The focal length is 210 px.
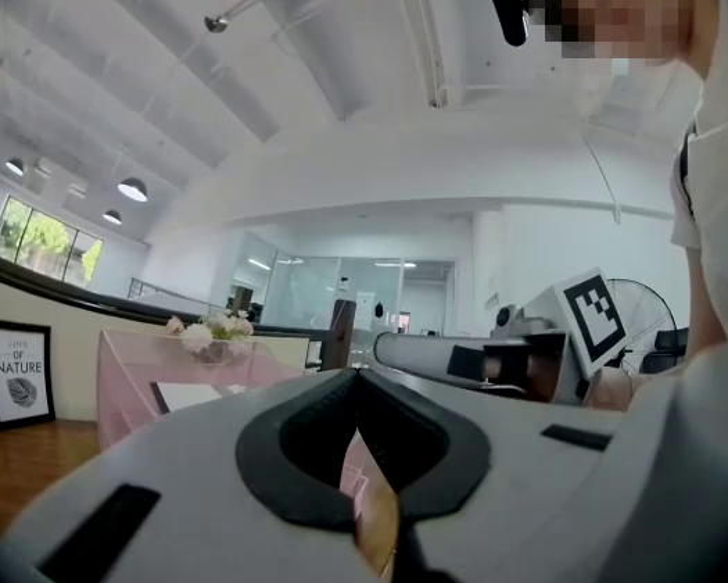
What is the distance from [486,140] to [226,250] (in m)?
3.73

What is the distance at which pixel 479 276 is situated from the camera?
8.848 feet

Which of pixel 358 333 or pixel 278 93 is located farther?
pixel 358 333

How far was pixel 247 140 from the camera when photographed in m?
2.68

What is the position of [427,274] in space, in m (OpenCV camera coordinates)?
(1.213, -0.316, 3.883)

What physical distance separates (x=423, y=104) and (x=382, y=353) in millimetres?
2808

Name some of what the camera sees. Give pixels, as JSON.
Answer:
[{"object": "organizer", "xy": [135, 376]}]

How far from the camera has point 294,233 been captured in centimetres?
424.7

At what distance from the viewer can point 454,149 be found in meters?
1.59

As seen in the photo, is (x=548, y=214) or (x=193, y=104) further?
(x=193, y=104)

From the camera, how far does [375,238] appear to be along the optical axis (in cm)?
382.4

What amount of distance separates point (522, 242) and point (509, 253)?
13.9 cm

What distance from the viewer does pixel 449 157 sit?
159.0cm

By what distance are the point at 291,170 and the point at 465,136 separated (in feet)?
6.67

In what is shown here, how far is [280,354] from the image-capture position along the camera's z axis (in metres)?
0.91

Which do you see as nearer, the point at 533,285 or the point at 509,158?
the point at 533,285

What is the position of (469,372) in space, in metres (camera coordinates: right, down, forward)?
(0.068, 0.053, 0.126)

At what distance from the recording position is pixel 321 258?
13.852 ft
